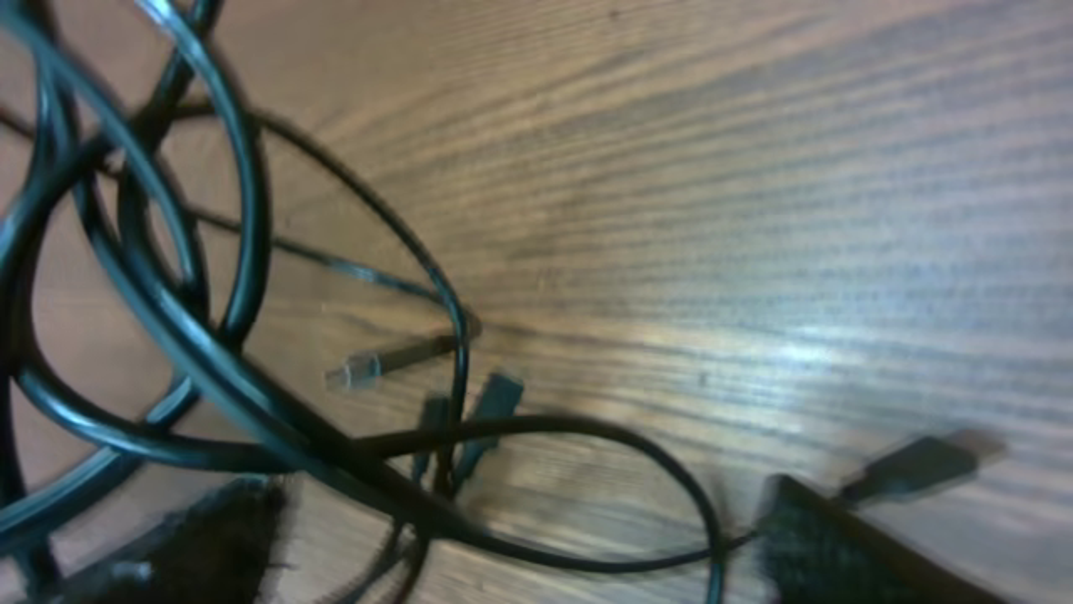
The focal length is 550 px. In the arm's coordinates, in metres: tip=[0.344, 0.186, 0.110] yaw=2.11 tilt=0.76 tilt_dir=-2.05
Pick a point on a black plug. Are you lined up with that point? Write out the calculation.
Black plug: pixel (914, 470)
Spot straight below the gripper: (680, 452)
Offset right in the image ~ 0.072 m
Offset up in the image ~ -0.003 m
Image right, in the arm's axes = (cos(yaw), sin(yaw)) = (cos(2.11), sin(2.11)) = (-0.513, 0.858)
Image up, in the arm's axes = (-sin(yaw), cos(yaw)) = (-0.858, -0.513)
Move = offset right * image right + offset up * image up = 0.072 * (-0.513, 0.858) + (-0.003) * (-0.858, -0.513) = (-0.034, 0.063) m
Target = tip + move = (0.344, 0.186) + (-0.034, 0.063) = (0.310, 0.249) m
Distance to move = sqrt((-0.034)**2 + 0.063**2) = 0.072 m
Lined up (within 0.02 m)? 0.072 >= 0.02, so no
